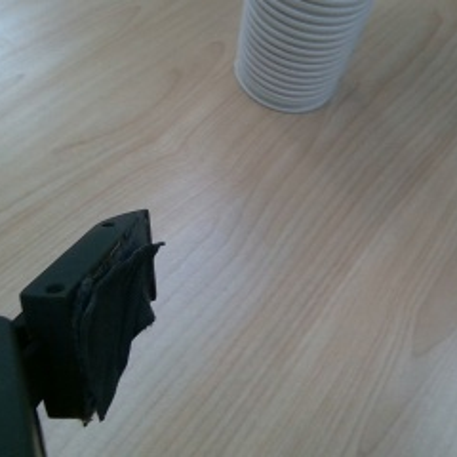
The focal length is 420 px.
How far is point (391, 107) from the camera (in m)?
0.30
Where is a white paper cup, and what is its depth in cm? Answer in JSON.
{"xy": [299, 33], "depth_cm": 22.6}
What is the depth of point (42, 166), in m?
0.23
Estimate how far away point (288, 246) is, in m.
0.23
